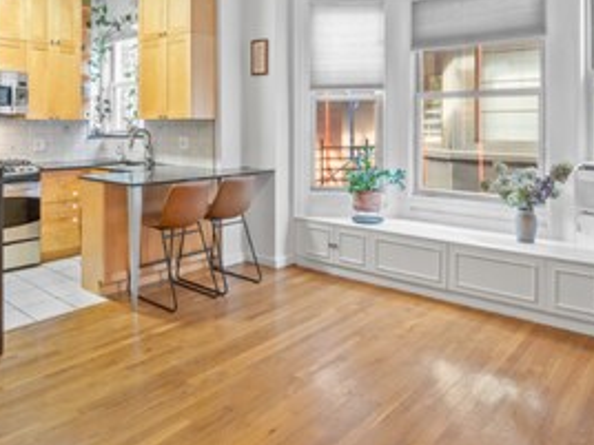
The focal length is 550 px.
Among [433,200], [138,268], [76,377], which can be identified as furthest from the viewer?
[433,200]

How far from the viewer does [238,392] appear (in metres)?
2.75

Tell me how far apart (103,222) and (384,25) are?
113 inches

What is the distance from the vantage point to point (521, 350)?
138 inches

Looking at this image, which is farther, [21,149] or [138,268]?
[21,149]

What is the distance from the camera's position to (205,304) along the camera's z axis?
12.9ft

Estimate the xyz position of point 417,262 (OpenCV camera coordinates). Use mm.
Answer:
(823, 239, 4349)

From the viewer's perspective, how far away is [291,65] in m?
4.69

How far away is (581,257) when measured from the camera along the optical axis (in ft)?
12.4

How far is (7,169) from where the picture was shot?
14.2ft

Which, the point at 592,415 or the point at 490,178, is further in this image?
the point at 490,178

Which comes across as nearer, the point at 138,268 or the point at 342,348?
the point at 342,348

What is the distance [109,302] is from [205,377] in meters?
1.36

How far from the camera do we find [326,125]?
4904 millimetres

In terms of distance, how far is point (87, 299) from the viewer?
12.7 ft

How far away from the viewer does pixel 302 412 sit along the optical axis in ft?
8.62

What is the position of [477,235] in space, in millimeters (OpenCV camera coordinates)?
(1244, 40, 4348)

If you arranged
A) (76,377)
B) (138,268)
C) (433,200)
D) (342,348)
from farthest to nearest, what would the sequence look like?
(433,200)
(138,268)
(342,348)
(76,377)

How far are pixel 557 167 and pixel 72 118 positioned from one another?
4.22 metres

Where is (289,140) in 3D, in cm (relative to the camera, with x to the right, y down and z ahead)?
(-10, -74, 478)

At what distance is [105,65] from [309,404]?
436 cm

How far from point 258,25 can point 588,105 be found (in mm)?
2472

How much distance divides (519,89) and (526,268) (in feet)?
4.29
